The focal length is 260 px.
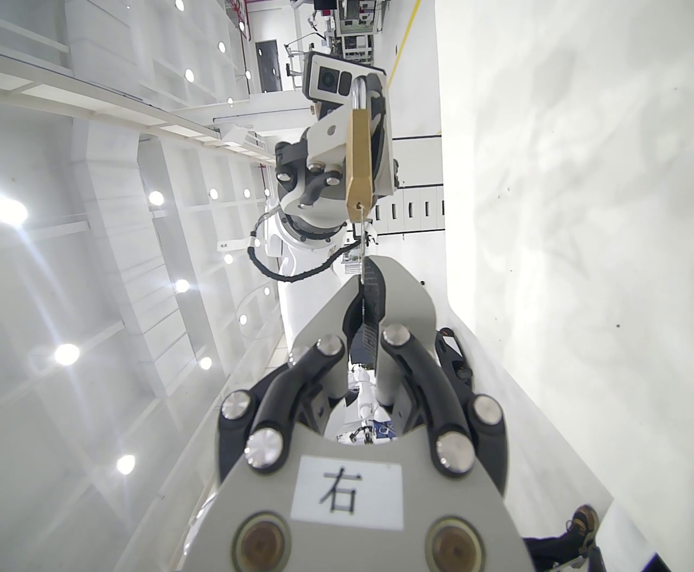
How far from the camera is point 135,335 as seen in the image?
3.355 m

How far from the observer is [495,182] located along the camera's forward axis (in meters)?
0.332

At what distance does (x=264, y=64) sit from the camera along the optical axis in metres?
5.966

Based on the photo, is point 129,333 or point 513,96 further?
point 129,333

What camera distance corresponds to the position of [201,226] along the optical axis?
4684 millimetres

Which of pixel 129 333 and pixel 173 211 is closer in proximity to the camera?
pixel 129 333

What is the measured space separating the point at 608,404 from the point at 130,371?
465.5cm

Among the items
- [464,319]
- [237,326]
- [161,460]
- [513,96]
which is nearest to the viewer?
[513,96]

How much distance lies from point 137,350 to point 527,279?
4627 mm

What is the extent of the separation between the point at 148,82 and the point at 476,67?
201.36 inches

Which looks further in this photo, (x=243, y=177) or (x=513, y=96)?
(x=243, y=177)

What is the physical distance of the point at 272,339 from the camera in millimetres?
6305

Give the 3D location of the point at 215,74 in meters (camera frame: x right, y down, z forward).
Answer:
(-2.814, -4.052, 5.035)

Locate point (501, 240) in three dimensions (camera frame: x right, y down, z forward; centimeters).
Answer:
(19.8, -4.0, 33.9)

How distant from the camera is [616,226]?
0.177 metres

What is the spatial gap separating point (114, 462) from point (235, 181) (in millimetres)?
5411

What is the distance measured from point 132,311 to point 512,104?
4.366m

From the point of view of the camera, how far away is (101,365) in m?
2.921

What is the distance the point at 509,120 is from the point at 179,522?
5.844m

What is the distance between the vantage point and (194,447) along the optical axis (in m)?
3.946

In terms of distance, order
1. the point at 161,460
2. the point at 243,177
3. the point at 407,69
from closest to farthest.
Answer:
1. the point at 407,69
2. the point at 161,460
3. the point at 243,177

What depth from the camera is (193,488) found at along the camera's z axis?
3.795 metres

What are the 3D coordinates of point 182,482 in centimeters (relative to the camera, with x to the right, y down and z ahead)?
(-263.0, 329.5, 363.8)
